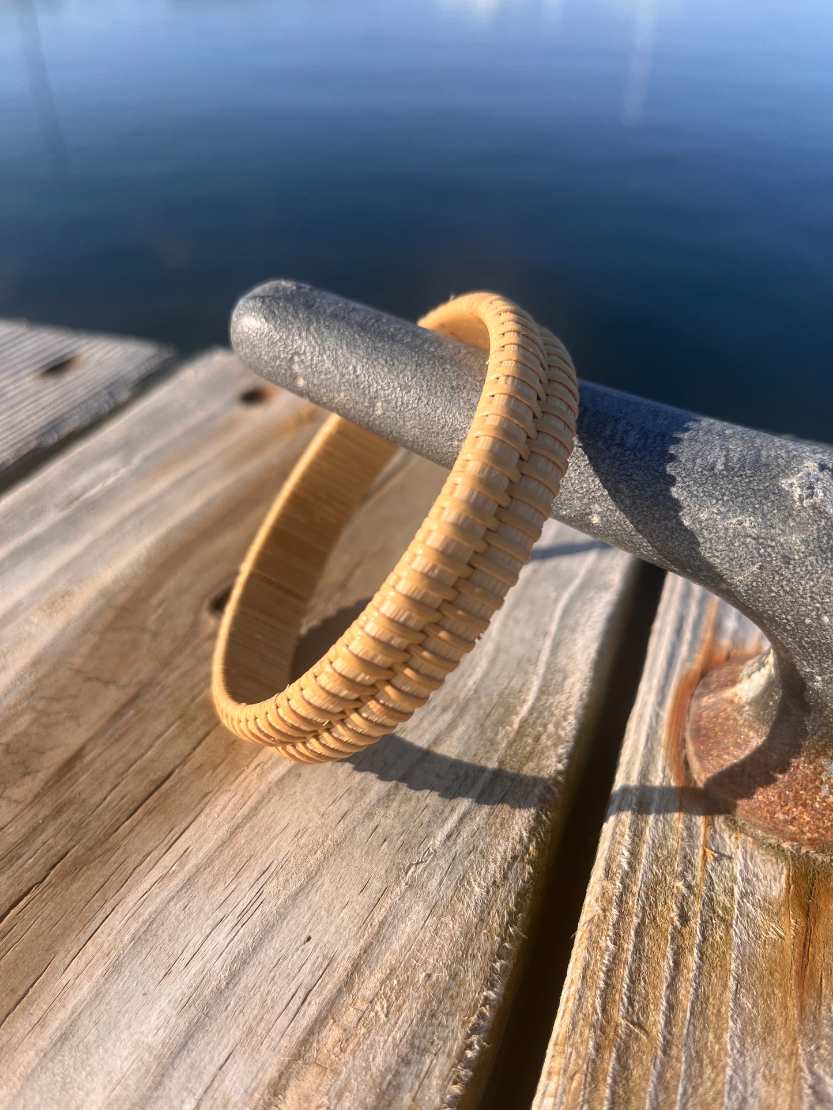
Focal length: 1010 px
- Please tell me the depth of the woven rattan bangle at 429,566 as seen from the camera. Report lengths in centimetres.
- Approximately 13.2 centimetres.
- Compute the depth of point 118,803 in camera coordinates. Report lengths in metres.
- Around 0.165 metres.
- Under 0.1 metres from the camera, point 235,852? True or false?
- False.
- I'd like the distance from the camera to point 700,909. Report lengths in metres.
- The depth is 0.144 metres.
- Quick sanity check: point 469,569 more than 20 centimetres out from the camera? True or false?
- False.
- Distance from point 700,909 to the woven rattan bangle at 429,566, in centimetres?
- 6.4 centimetres or so.
